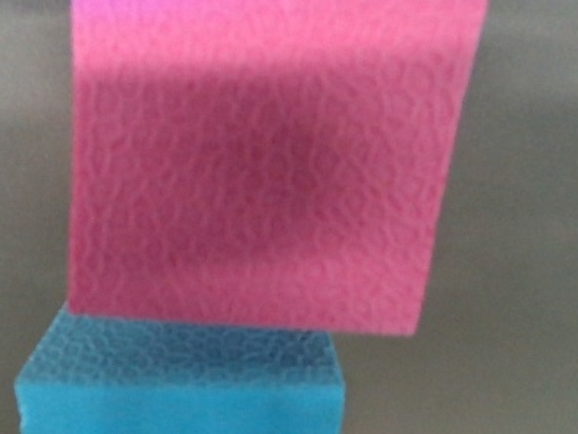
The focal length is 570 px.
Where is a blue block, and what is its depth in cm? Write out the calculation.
Position in the image: (121, 398)
Edges: (16, 391), (343, 407)
Span in the image = √((343 - 16)² + (407 - 391)²) = 327 px
True span ≈ 6.0 cm
Distance = focal length · true span / span in the image = 570 · 6.0 / 327 = 10.5 cm
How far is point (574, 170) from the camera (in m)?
0.15
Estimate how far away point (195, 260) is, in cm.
8.2
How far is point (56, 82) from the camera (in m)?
0.14
